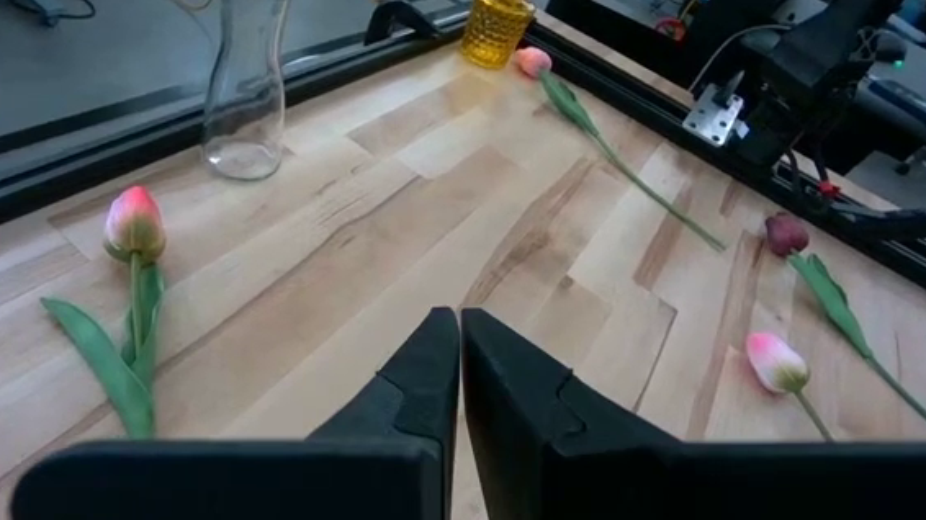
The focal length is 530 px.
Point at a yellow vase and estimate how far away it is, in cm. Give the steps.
Location: (503, 12)
Opposite edges: (472, 9), (525, 26)
Size in the image = √((525 − 472)² + (26 − 9)²) = 56 px
Real size ≈ 6.4 cm
Depth = focal length × real size / size in the image = 530 × 6.4 / 56 = 60.6 cm
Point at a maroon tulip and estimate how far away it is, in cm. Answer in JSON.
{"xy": [787, 234], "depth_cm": 51.1}
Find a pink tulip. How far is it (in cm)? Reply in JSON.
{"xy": [133, 223], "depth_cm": 29.6}
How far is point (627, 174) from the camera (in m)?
0.549
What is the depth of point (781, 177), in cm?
60.2
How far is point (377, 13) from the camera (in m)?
0.604
